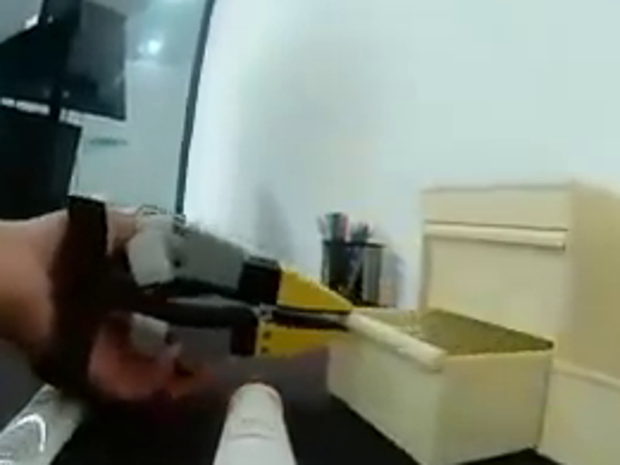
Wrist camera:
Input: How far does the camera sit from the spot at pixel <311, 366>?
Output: It's roughly 396 mm from the lens.
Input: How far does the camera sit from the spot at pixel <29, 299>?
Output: It's roughly 214 mm from the lens.
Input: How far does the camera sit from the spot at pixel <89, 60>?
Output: It's roughly 1183 mm from the lens.
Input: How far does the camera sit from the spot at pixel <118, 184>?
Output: It's roughly 2448 mm from the lens.
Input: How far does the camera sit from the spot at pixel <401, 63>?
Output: It's roughly 778 mm from the lens.
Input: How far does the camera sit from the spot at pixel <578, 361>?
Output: It's roughly 233 mm from the lens.
